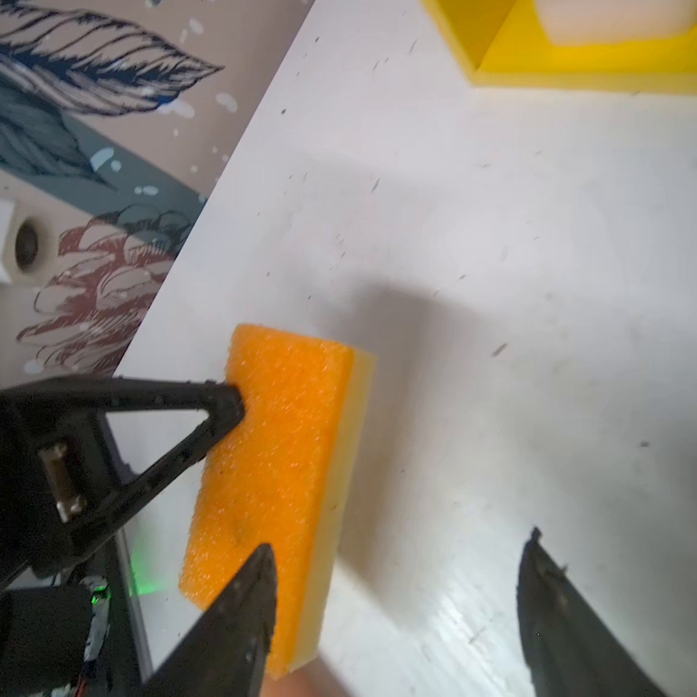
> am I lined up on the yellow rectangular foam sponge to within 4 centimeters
No
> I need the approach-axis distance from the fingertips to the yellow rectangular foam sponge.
6.0 centimeters
